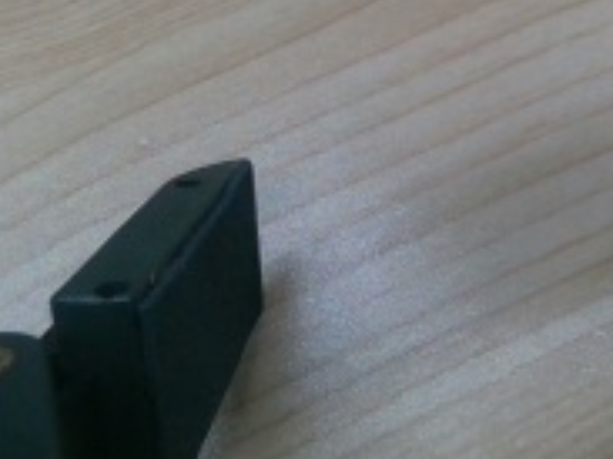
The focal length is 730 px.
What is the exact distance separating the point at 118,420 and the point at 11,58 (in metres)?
0.087

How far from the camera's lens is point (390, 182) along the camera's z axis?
0.116 meters

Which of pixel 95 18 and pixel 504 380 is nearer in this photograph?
pixel 504 380

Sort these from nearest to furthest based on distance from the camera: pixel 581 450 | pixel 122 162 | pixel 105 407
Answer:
pixel 105 407 < pixel 581 450 < pixel 122 162

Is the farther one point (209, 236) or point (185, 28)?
point (185, 28)

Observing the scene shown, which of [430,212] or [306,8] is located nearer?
[430,212]

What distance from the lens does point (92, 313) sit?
6.9 centimetres

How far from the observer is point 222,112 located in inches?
4.94

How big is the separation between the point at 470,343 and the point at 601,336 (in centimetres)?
1.9

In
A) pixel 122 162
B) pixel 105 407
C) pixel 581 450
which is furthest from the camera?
pixel 122 162

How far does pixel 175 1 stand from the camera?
137 mm

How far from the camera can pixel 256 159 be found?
12.1 centimetres

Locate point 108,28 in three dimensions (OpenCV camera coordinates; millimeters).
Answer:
(-35, -37, 136)

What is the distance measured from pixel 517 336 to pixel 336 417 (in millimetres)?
28

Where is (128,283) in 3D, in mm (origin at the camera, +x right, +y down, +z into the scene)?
(-16, 5, 71)

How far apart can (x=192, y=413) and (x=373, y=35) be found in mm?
76

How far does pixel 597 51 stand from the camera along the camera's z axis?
0.121 metres

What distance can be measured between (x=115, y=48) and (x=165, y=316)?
77 mm

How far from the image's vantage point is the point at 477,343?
0.103 meters

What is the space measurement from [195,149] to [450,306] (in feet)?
0.161

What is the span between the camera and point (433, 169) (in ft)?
0.379

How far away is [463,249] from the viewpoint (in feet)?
0.358

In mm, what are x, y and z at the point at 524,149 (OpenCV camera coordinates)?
(35, -13, 115)
